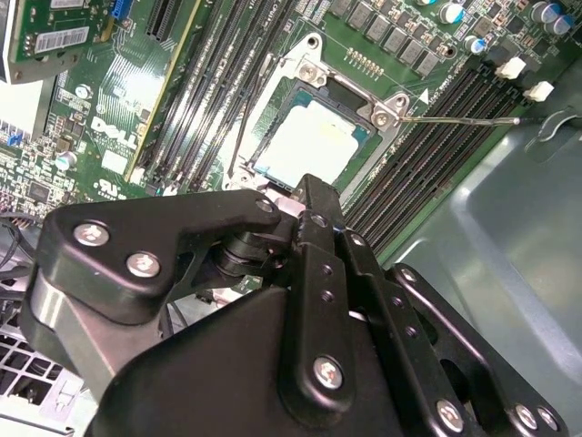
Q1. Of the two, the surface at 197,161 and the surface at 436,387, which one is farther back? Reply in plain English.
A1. The surface at 197,161, by depth.

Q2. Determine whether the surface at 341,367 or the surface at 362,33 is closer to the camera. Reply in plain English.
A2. The surface at 341,367 sits closer.

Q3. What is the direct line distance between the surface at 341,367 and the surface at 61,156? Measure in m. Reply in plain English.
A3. Straight line: 0.209 m.

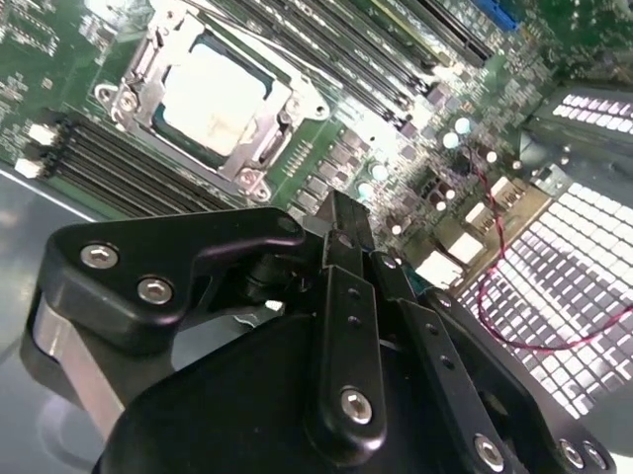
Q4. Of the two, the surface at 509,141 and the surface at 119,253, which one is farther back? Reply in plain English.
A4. The surface at 509,141, by depth.

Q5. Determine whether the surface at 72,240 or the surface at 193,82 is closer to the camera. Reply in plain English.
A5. The surface at 72,240 sits closer.

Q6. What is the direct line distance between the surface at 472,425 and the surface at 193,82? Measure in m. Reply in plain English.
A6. Straight line: 0.186 m.

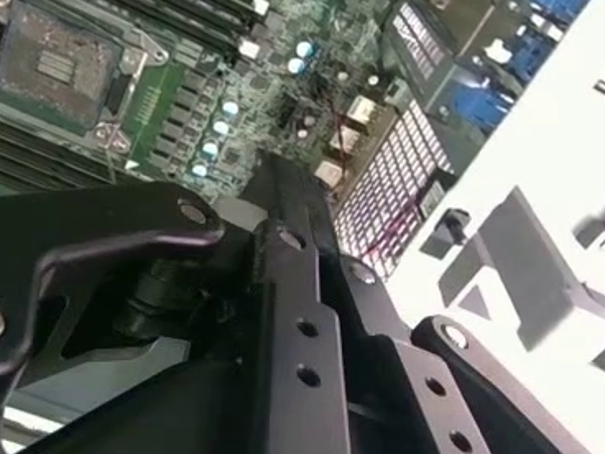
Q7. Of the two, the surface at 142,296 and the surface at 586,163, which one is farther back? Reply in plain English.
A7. The surface at 586,163, by depth.

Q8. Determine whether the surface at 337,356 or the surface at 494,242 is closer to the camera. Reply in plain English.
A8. The surface at 337,356 sits closer.

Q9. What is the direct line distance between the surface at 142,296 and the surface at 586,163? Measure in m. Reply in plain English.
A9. Straight line: 0.346 m.

